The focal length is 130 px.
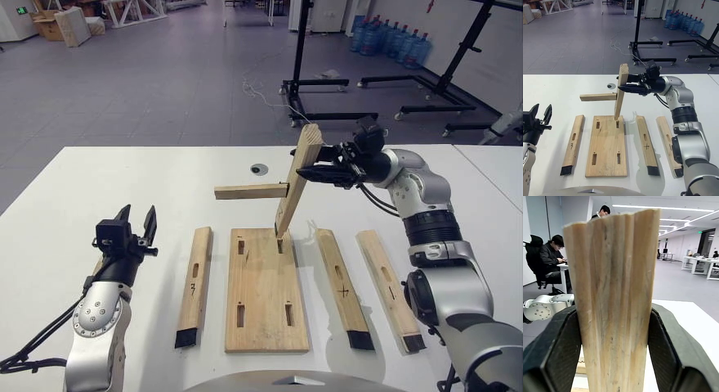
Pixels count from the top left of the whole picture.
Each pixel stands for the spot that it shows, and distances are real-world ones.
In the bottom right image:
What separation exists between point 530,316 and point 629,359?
13.63 inches

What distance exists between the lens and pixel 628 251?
0.067 m

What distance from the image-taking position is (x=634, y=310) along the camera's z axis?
0.075 metres

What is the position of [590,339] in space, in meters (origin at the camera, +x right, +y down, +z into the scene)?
(-0.019, 0.028, 0.081)

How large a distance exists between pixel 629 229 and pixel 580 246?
0.083 feet

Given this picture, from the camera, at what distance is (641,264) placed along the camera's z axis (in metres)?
0.069

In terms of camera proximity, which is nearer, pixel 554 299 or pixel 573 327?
pixel 573 327

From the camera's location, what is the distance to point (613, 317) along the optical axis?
76 millimetres

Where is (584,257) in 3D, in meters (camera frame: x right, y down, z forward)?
(-0.019, -0.019, 0.069)

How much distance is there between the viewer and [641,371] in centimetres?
8.9

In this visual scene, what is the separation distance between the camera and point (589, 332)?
3.15 inches

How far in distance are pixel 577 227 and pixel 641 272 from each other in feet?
0.127

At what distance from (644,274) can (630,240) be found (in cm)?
1.8

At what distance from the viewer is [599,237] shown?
6.6 cm

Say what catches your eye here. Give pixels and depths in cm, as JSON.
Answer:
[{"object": "clamped leg", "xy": [614, 274], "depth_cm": 7.0}]

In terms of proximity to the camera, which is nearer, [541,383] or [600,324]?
[541,383]

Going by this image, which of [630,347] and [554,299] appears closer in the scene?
[630,347]

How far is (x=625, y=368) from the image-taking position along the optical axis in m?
0.086
